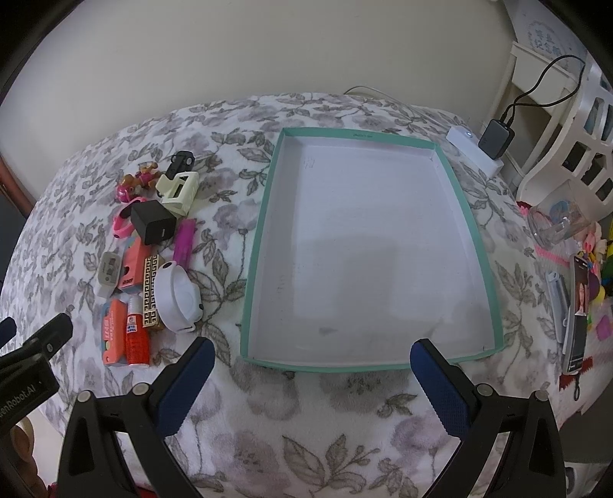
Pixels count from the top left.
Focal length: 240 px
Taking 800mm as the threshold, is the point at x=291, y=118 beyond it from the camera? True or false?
False.

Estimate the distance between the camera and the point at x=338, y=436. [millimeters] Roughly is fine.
157mm.

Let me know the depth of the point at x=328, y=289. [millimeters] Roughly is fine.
213mm.

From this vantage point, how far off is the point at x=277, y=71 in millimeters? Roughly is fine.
380mm.

